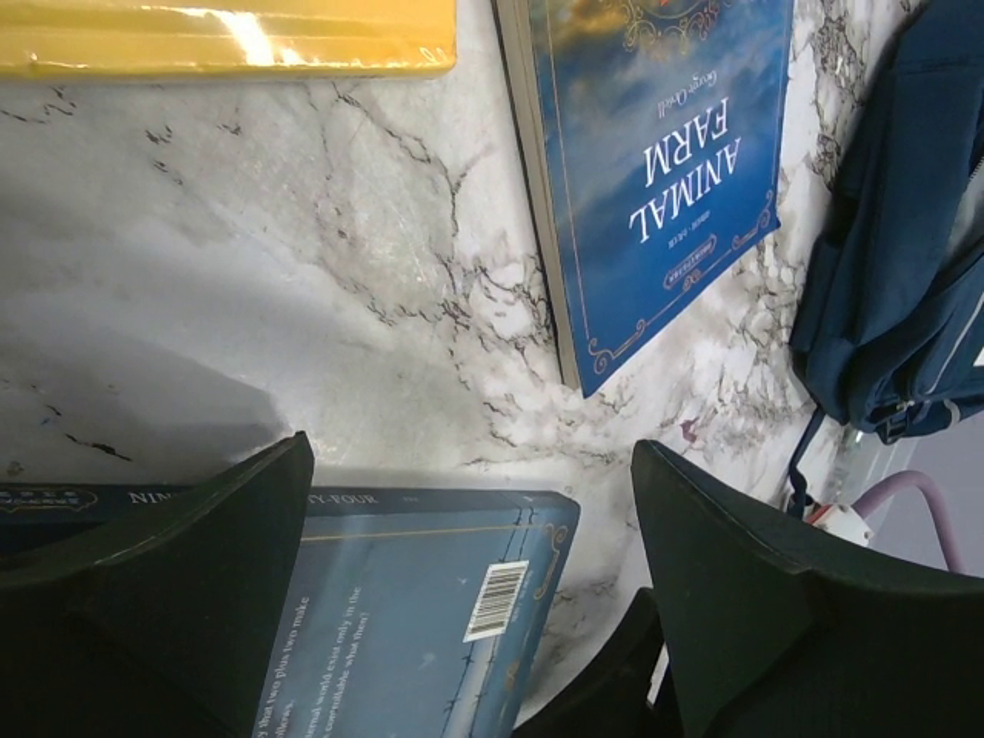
Under 200 millimetres from my fingertips to the yellow book?
yes
Q: how far are the fingertips from the bag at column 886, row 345? Use millimeters. Tell me briefly.
The bag lies roughly 336 millimetres from the fingertips.
